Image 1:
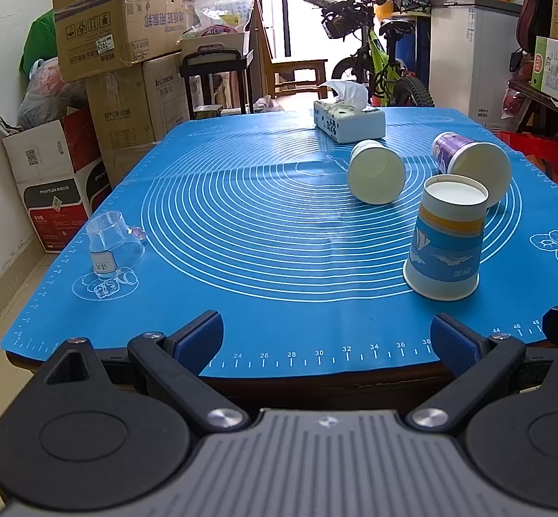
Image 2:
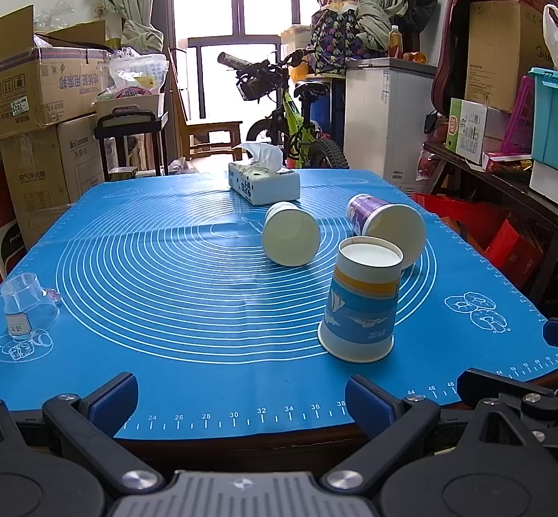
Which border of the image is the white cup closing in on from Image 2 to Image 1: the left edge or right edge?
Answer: Right edge.
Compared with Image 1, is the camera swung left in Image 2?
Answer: No.
